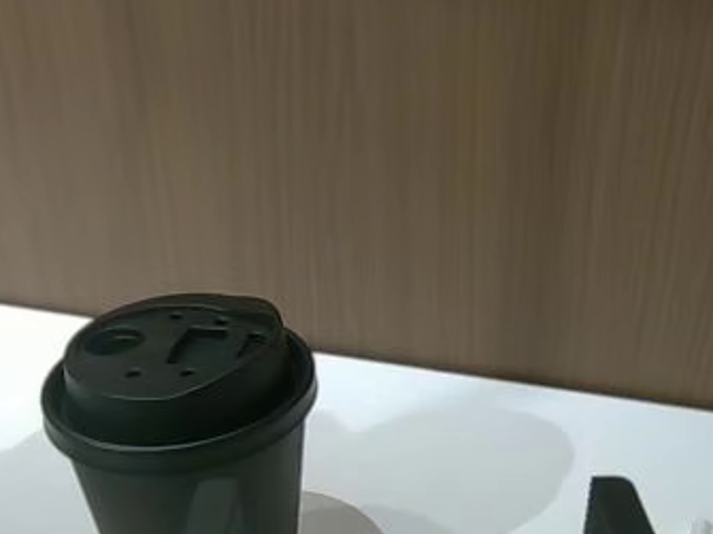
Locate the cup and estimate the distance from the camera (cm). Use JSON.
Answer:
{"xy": [181, 437], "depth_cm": 24.1}

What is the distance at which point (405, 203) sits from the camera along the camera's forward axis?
0.429m

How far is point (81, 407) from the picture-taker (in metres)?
0.251

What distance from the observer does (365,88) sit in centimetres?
41.1

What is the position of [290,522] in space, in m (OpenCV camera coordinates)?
(-0.023, 0.090, 0.288)

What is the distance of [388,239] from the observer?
17.34 inches

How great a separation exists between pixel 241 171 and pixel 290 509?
0.219 m

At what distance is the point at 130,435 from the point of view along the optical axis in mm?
242

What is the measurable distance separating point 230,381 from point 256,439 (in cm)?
1.9

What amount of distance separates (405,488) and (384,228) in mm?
139

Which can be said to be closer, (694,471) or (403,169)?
(694,471)

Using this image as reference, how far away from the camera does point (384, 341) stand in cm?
46.7

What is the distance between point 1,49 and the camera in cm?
47.0

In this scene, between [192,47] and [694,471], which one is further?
[192,47]

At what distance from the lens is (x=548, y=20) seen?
372mm

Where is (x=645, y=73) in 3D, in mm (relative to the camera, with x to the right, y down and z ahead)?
(125, -83, 367)

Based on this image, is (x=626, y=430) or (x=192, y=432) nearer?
(x=192, y=432)
